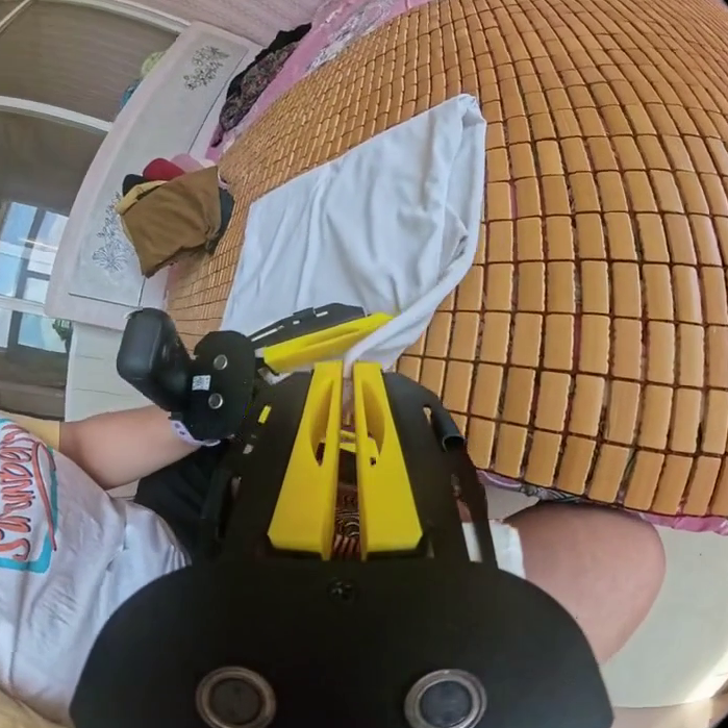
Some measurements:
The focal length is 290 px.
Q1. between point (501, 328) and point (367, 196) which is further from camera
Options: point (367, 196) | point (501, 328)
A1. point (367, 196)

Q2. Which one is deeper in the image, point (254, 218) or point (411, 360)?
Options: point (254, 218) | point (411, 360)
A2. point (254, 218)

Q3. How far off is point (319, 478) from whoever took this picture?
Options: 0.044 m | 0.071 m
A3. 0.071 m

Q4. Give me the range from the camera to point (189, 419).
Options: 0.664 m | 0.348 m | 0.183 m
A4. 0.183 m

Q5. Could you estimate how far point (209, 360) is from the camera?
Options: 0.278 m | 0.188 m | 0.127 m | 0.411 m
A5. 0.188 m

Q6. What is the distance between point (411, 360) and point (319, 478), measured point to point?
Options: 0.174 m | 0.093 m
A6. 0.174 m

